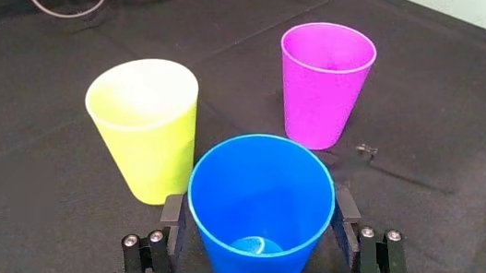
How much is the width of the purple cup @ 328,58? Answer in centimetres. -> Something like 5.2 cm.
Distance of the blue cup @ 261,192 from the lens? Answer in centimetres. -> Roughly 19.1 cm from the viewpoint.
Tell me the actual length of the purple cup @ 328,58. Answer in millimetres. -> 93 mm or so.
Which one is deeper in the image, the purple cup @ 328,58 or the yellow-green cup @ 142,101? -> I think the purple cup.
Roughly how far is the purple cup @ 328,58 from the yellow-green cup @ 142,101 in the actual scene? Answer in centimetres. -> I'd say 14.6 cm.
